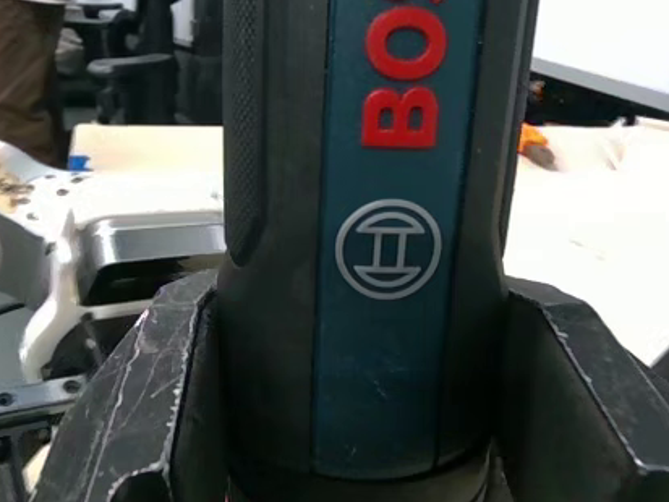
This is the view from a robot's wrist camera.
Along the viewing direction, how far away is the point at <187, 370>? Answer in a sentence. I'd say 66 mm.
Verify: the point at <616, 169> has smaller depth from the camera than the point at <258, 463>. No
How far back from the lens is the point at <349, 206>? Tell me briefly. Around 68 mm.
How far is the point at <443, 378> from me, looking through this camera? Tell me briefly. Around 79 mm.
What is the depth value of the point at <326, 131>? Tell me briefly. 65 mm, roughly.
Let me know the depth of the point at <462, 203>. Tell me briefly. Around 70 mm.
